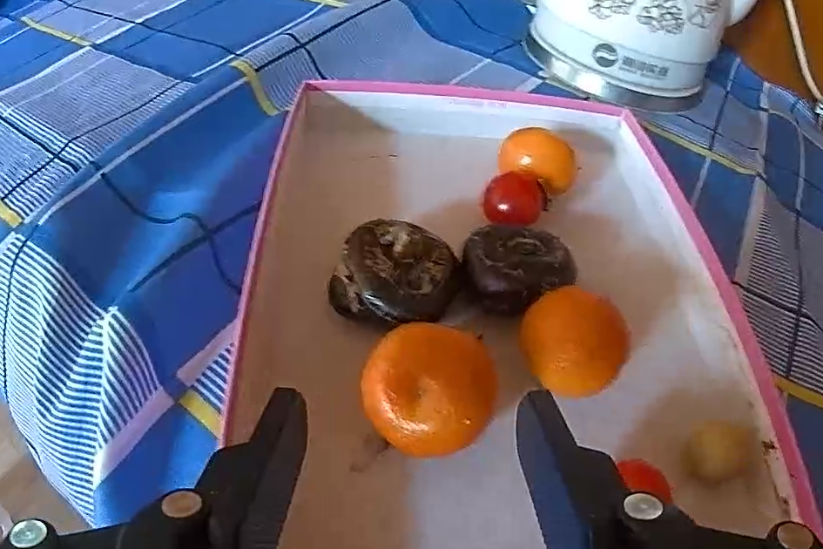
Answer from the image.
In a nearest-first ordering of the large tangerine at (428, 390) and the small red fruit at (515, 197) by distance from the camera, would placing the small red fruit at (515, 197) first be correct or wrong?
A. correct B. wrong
B.

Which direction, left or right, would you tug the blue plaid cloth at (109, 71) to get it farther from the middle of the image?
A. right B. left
B.

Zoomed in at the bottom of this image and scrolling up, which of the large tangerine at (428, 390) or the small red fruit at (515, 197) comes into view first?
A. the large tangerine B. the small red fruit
A.

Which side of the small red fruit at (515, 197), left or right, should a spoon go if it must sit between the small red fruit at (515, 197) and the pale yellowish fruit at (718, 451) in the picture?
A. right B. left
A.

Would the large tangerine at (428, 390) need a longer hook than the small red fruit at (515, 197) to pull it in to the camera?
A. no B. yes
A.

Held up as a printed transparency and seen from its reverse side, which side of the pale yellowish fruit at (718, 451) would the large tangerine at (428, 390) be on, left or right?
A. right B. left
A.

